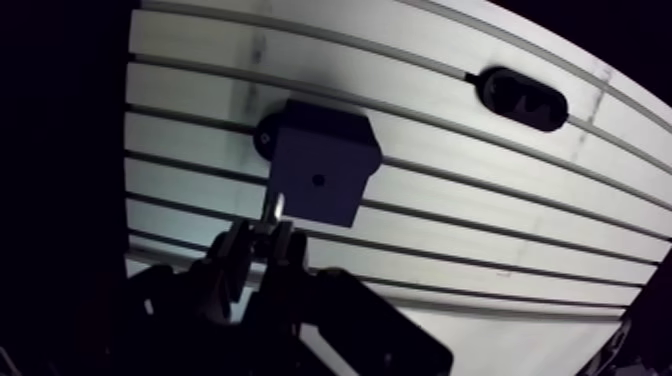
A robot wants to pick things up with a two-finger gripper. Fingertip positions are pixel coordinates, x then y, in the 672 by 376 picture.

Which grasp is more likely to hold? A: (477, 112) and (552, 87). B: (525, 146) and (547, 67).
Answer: B

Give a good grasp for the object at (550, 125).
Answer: [[512, 131], [535, 73]]

